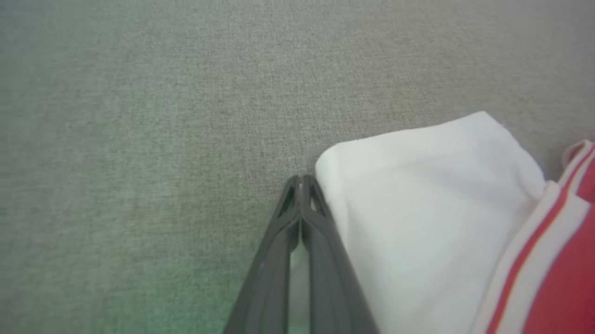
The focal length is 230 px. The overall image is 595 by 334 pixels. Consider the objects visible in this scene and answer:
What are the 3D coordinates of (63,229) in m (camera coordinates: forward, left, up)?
(0.083, 0.092, -0.021)

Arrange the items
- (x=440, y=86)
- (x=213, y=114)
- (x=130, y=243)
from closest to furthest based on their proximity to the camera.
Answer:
1. (x=130, y=243)
2. (x=213, y=114)
3. (x=440, y=86)

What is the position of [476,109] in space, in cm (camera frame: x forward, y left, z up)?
(12.5, -10.1, 3.9)

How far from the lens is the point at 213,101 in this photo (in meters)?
0.109

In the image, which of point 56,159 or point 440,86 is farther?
point 440,86

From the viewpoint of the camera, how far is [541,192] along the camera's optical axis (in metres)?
0.105

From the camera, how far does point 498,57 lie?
14.6cm

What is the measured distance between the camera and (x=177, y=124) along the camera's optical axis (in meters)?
0.103

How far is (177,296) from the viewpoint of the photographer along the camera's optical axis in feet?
0.264

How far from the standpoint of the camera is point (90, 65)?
111 millimetres

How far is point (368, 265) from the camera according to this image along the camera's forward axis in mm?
88

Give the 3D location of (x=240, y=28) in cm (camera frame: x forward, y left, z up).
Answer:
(13.0, 3.5, 8.9)

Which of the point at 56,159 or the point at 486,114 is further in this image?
the point at 486,114

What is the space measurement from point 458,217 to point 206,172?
0.112 m

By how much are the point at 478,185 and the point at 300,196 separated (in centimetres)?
8.6

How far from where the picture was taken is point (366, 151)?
10.6 cm

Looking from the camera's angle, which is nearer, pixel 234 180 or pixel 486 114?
pixel 234 180

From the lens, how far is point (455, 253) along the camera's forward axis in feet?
0.304

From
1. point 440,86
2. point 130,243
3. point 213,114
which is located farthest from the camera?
point 440,86

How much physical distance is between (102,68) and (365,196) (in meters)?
0.146

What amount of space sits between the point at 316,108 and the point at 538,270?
121mm

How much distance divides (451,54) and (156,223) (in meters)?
0.191

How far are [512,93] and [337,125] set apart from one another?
0.120 m
